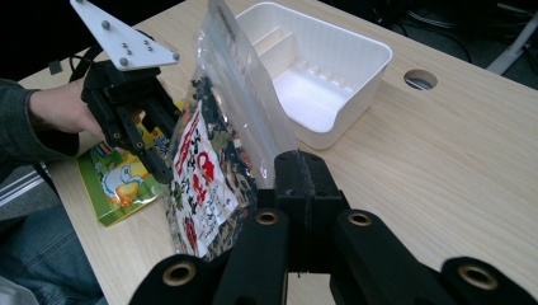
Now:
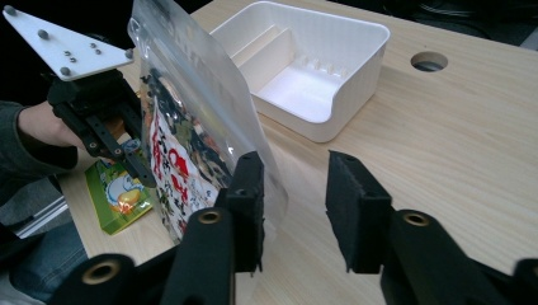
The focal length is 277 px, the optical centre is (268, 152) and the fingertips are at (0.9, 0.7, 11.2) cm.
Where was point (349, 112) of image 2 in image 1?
[348, 123]
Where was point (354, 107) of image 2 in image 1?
[352, 118]
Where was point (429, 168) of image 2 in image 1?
[415, 182]
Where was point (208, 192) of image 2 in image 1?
[228, 200]
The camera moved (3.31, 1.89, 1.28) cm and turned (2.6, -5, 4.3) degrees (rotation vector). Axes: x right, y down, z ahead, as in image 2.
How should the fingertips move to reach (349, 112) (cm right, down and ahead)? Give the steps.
Same point in image 1: (348, 123)
Lens distortion: small
Without the rotation = (348, 123) rotated by (-2.6, 5, -4.3) degrees = (372, 128)
Parallax in x = 372 - 349 = 23 px
Pixels from centre = 372 - 268 = 104 px
Depth = (focal length * move right - pixels from centre * move ahead) / parallax = (277 * 3.31 - 104 * 1.28) / 23 = (916.87 - 133.12) / 23 = 783.75 / 23 = 34.1 cm
Right of the camera = (x - centre x) * depth / focal length = (349 - 268) * 34.1 / 277 = 10.0 cm
Down from the camera = (y - centre y) * depth / focal length = (112 - 152) * 34.1 / 277 = -4.9 cm
From the fingertips = (right, down, depth) - fingertips = (10.0, -4.9, 34.1) - (0.9, 0.7, 11.2) = (9.1, -5.6, 22.9) cm
Is that point where the fingertips would close? no
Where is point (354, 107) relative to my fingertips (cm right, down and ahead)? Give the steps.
Same point in image 1: (352, 118)
Lens distortion: small
Without the rotation = (352, 118) rotated by (-2.6, 5, -4.3) degrees = (376, 123)
Parallax in x = 376 - 354 = 22 px
Pixels from centre = 376 - 268 = 108 px
Depth = (focal length * move right - pixels from centre * move ahead) / parallax = (277 * 3.31 - 108 * 1.28) / 22 = (916.87 - 138.24) / 22 = 778.63 / 22 = 35.4 cm
Right of the camera = (x - centre x) * depth / focal length = (354 - 268) * 35.4 / 277 = 11.0 cm
Down from the camera = (y - centre y) * depth / focal length = (107 - 152) * 35.4 / 277 = -5.8 cm
From the fingertips = (right, down, depth) - fingertips = (11.0, -5.8, 35.4) - (0.9, 0.7, 11.2) = (10.1, -6.5, 24.2) cm
Is that point where the fingertips would close? no
